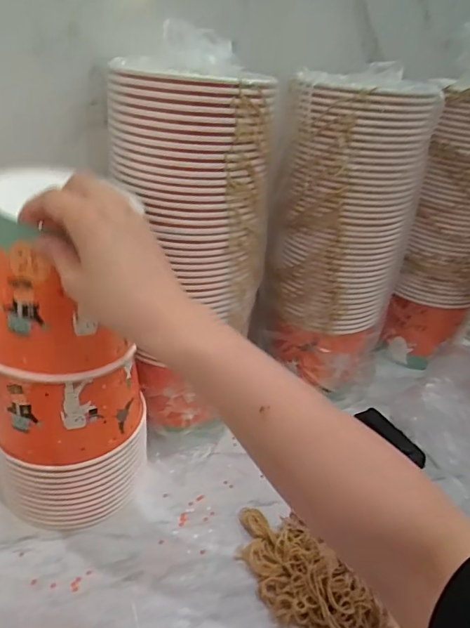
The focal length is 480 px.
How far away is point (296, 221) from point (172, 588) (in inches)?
17.05

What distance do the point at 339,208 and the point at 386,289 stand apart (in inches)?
6.23

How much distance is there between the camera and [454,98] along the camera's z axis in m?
0.64

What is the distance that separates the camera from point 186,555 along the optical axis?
0.50 meters

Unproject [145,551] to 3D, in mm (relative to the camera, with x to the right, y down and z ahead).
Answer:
(-93, 246, 499)

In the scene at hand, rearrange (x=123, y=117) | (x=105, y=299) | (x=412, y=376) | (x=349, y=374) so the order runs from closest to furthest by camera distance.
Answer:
1. (x=105, y=299)
2. (x=123, y=117)
3. (x=349, y=374)
4. (x=412, y=376)

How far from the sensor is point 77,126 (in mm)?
533

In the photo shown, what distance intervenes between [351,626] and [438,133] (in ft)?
2.00

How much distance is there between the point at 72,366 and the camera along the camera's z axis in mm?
424

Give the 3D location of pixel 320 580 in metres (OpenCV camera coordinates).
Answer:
(0.080, 0.251, 0.454)

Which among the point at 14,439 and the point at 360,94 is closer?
the point at 14,439

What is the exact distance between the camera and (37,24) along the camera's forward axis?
465 millimetres

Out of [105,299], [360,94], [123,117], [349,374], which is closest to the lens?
[105,299]

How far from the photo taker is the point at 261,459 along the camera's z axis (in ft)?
1.06

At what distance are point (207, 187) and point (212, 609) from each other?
0.41 m

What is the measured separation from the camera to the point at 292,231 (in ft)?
2.05

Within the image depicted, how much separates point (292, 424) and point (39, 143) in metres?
0.40

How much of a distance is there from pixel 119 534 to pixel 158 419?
0.14 meters

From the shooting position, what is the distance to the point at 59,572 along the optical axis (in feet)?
1.56

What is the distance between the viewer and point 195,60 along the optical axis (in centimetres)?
48.0

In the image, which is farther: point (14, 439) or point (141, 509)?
point (141, 509)

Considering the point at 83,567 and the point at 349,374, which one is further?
the point at 349,374

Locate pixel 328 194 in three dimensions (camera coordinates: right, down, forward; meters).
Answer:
(0.110, -0.139, 0.563)
